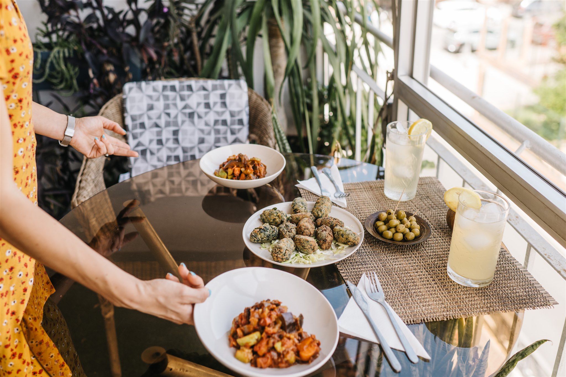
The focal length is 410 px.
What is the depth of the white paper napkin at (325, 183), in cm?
129.2
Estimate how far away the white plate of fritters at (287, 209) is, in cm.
100.9
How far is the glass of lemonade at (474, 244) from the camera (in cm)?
84.9
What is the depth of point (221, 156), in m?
1.416
